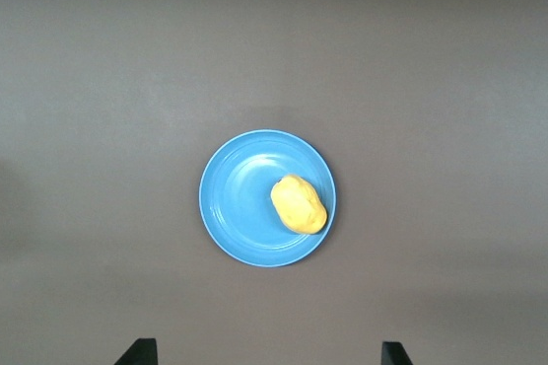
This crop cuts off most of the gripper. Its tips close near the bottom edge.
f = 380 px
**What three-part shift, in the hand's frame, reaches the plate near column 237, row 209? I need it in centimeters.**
7.7 cm to the left; 1.2 cm up; 41.2 cm forward.

